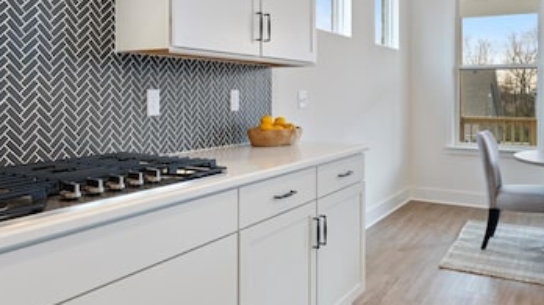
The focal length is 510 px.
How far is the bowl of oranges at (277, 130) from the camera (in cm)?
269.1
